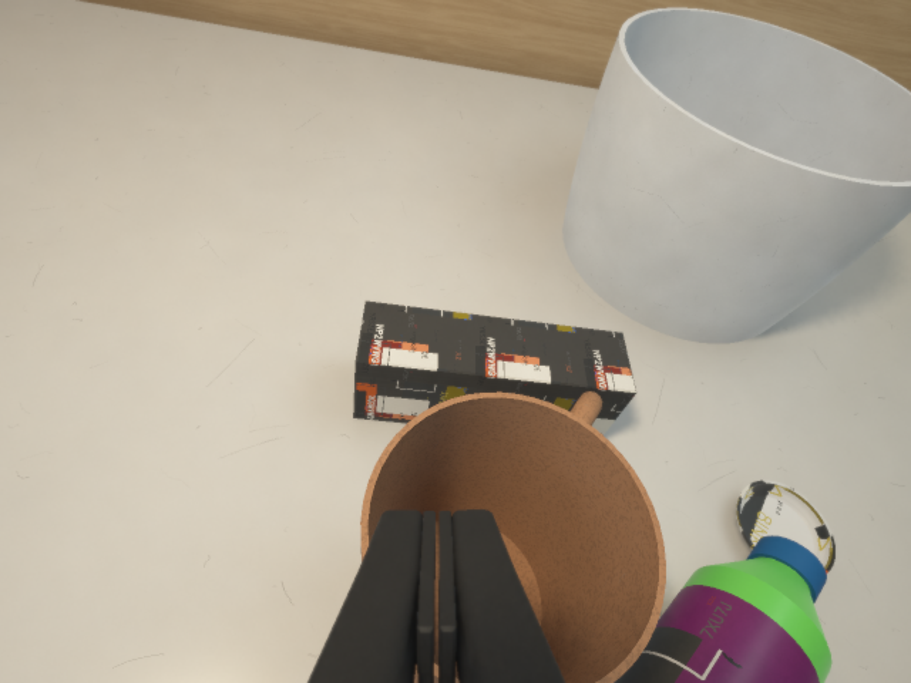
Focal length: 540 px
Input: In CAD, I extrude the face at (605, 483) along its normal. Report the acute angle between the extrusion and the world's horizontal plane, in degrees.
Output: 3 deg.
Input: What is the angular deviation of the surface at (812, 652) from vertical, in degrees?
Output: 65 deg.
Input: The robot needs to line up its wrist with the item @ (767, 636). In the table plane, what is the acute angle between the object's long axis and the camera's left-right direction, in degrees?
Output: 43 deg.
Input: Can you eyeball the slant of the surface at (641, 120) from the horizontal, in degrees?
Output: 89 deg.
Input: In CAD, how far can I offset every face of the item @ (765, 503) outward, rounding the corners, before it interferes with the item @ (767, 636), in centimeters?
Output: 0.7 centimetres.
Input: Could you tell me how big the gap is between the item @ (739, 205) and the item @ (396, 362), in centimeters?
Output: 6.7 centimetres.
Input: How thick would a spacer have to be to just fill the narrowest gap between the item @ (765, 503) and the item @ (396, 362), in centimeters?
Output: 7.8 centimetres.
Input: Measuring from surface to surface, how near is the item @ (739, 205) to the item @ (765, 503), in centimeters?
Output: 10.4 centimetres.
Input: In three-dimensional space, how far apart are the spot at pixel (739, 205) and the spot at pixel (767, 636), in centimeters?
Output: 20.2 centimetres.
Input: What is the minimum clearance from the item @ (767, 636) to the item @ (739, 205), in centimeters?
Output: 14.3 centimetres.
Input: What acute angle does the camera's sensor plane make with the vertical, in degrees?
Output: 50 deg.
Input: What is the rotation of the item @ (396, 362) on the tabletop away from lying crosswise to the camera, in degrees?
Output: 1 deg.
